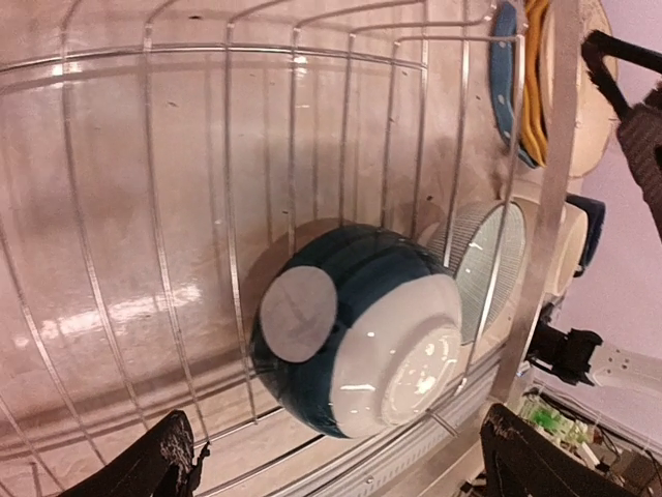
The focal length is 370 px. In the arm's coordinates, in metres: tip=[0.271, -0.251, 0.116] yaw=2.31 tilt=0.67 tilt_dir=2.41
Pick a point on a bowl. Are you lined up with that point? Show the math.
Bowl: pixel (355, 342)
Spot straight below the gripper: (198, 288)
Gap right in the picture ≈ 0.035 m
Gap up in the picture ≈ -0.003 m
Picture right, in the arm's axes = (cos(yaw), sin(yaw)) = (cos(2.31), sin(2.31)) = (-0.674, 0.739)
Picture up, in the arm's axes = (-sin(yaw), cos(yaw)) = (-0.739, -0.674)
Move = gap right × picture right + gap up × picture up = 0.035 × (-0.674, 0.739) + (-0.003) × (-0.739, -0.674) = (-0.021, 0.028) m
Target = tip + move = (0.271, -0.251) + (-0.021, 0.028) = (0.250, -0.223) m
Distance to move = √((-0.021)² + 0.028²) = 0.035 m
Lined up (within 0.02 m)? 0.035 ≥ 0.02, so no
